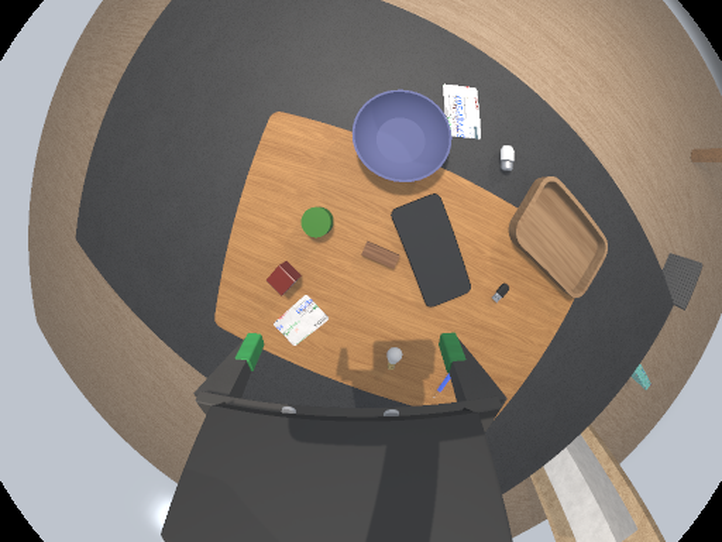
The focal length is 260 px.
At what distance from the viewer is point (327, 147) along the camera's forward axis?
0.341 metres

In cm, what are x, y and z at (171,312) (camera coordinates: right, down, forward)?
(-39.9, 8.7, 44.0)

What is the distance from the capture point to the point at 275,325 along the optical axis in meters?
0.417

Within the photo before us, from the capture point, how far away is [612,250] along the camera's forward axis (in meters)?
0.331

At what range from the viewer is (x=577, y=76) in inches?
30.95

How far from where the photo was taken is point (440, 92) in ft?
1.006

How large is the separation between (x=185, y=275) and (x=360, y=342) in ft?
1.143

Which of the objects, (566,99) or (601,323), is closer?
(601,323)

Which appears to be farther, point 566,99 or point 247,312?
point 566,99

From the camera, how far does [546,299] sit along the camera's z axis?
36.7 cm

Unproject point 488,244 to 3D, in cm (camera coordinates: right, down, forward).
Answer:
(19.1, -3.9, 35.5)

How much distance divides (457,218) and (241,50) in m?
0.468

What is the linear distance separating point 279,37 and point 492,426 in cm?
85.9

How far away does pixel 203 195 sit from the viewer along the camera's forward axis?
0.374 metres

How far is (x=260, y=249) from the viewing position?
387 mm

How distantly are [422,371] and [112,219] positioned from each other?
0.754 m

